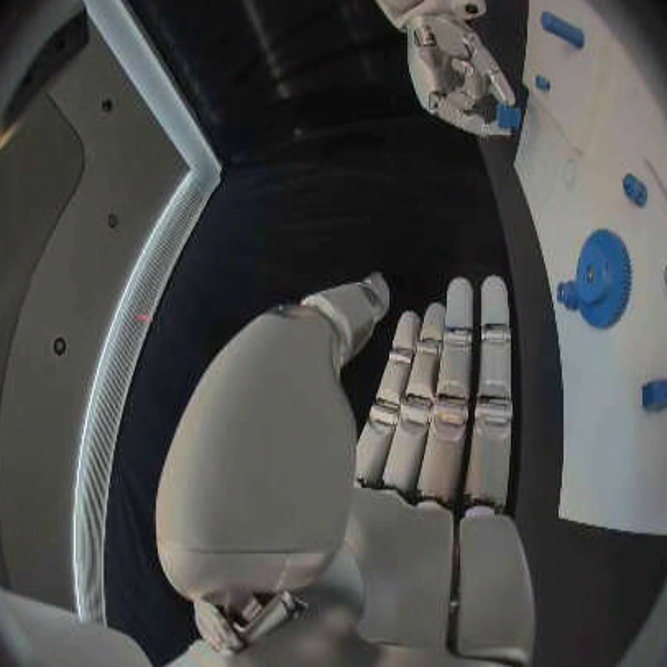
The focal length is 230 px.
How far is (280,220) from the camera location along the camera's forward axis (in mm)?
912

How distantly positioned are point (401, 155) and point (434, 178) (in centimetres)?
20.5

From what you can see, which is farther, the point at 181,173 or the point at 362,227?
the point at 181,173

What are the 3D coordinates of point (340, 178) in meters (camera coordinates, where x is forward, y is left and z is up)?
(0.915, -0.032, 0.556)

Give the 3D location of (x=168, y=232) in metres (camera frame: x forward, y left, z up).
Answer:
(0.984, 0.895, 0.459)

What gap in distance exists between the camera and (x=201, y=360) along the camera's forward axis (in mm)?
728

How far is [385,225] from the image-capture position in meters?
0.743

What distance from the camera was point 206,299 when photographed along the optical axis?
2.748 ft

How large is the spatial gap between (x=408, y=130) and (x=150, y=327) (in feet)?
4.918

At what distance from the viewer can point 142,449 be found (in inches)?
25.04

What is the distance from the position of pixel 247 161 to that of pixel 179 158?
446 millimetres

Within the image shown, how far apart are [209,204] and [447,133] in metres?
1.370

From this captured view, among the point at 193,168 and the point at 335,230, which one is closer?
the point at 335,230

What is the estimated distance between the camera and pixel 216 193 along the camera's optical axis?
48.49 inches

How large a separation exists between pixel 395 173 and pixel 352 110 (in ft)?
1.759

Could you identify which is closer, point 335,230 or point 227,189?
point 335,230

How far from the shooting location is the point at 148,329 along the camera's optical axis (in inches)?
33.61

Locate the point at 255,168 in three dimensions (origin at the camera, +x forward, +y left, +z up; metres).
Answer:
(1.197, 0.474, 0.819)

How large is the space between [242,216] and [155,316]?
0.589 meters

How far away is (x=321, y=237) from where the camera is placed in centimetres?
80.4

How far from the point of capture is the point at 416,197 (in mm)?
754
